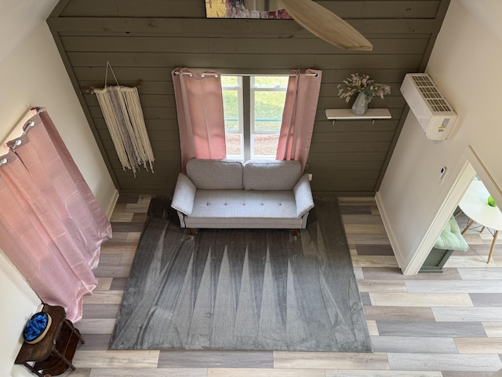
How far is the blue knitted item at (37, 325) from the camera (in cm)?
285.7
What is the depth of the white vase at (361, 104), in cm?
357.4
